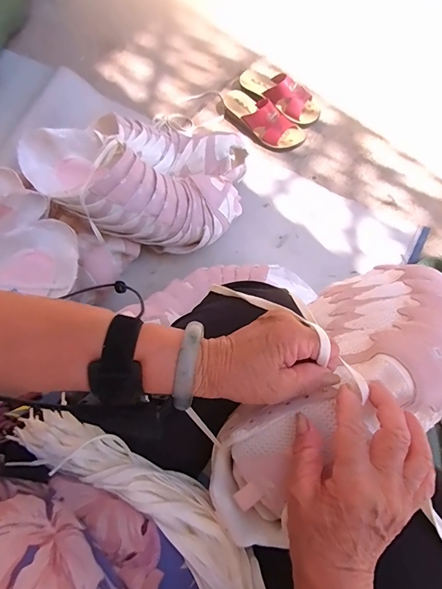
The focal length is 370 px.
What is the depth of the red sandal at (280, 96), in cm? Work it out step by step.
Edge pixels: (243, 71), (318, 119)
True size ~ 22.5 cm
Apparent size = sqrt((318 - 243)**2 + (119 - 71)**2) = 89 px
Depth = focal length * true size / apparent size = 370 * 22.5 / 89 = 93.5 cm
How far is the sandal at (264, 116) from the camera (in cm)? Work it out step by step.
Edge pixels: (227, 91), (295, 147)
True size ~ 21.9 cm
Apparent size = sqrt((295 - 227)**2 + (147 - 91)**2) = 88 px
Depth = focal length * true size / apparent size = 370 * 21.9 / 88 = 92.1 cm
